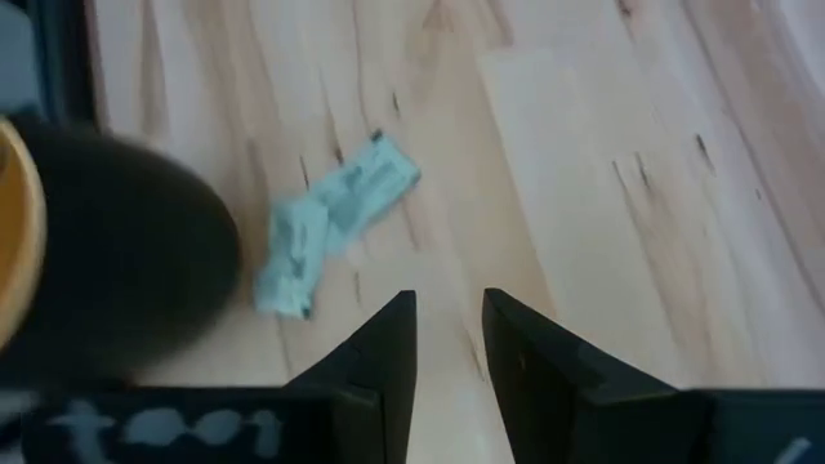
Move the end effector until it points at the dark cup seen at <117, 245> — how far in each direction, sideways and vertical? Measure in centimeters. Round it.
11 centimetres to the left, 1 centimetre up
